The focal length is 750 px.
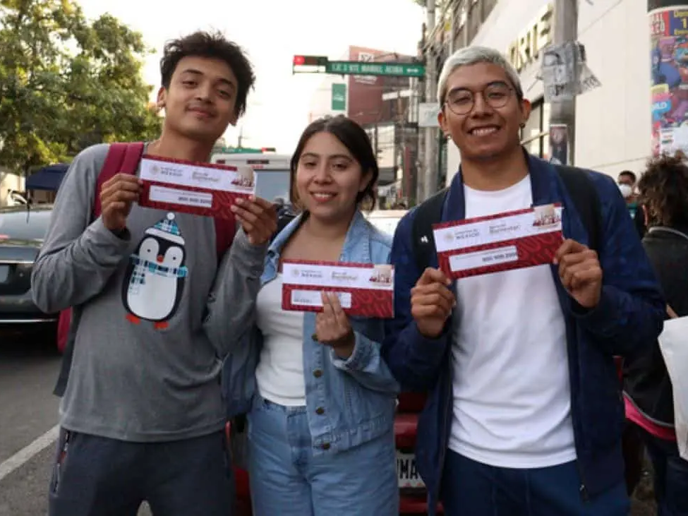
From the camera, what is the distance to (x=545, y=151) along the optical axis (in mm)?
15724

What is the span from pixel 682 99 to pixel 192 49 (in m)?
5.01

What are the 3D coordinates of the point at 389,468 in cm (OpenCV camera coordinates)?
(14, 64, 227)

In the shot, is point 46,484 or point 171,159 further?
point 46,484

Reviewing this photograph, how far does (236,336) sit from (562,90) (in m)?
5.45

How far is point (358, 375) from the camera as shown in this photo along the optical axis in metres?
2.19

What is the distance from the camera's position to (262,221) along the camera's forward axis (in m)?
2.07

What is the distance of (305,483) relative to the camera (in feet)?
7.30

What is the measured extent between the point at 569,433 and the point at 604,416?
0.32ft

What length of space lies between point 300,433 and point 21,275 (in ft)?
19.6

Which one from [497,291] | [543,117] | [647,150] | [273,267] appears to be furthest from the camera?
[543,117]

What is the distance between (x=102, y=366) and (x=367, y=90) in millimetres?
65171

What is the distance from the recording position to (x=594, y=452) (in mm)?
1880

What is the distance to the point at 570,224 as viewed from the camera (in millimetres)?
1954

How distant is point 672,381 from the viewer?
8.89 ft

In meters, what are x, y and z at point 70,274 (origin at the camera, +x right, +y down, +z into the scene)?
(-0.72, 0.04, 1.98)

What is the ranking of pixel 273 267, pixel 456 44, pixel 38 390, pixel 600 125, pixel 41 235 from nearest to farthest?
pixel 273 267, pixel 38 390, pixel 41 235, pixel 600 125, pixel 456 44

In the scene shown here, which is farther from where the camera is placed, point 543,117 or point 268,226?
point 543,117

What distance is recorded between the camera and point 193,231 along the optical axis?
2.16 metres

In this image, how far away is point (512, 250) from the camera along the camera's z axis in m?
1.85

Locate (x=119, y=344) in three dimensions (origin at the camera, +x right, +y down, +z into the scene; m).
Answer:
(-0.60, 0.23, 2.03)

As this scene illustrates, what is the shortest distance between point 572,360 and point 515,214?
40 centimetres

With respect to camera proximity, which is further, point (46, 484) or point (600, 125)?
point (600, 125)
